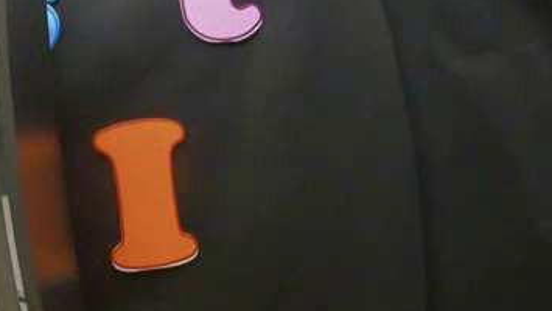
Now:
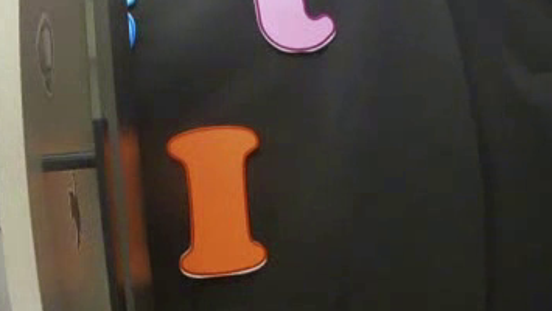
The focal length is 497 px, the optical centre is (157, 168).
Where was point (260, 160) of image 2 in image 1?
[187, 152]
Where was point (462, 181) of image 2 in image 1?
[396, 167]
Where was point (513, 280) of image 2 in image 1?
[454, 266]
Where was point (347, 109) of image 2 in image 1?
[274, 99]
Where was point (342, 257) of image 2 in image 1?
[275, 247]
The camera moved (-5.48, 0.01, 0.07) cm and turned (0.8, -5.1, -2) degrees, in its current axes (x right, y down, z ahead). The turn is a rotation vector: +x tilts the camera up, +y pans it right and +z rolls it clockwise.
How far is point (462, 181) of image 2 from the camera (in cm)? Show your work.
Match in image 1: (396, 167)
Lens distortion: too large to triangulate
Depth ≈ 81.9 cm
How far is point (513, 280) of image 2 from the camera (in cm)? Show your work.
Match in image 1: (454, 266)
Lens distortion: too large to triangulate
Depth ≈ 73.2 cm
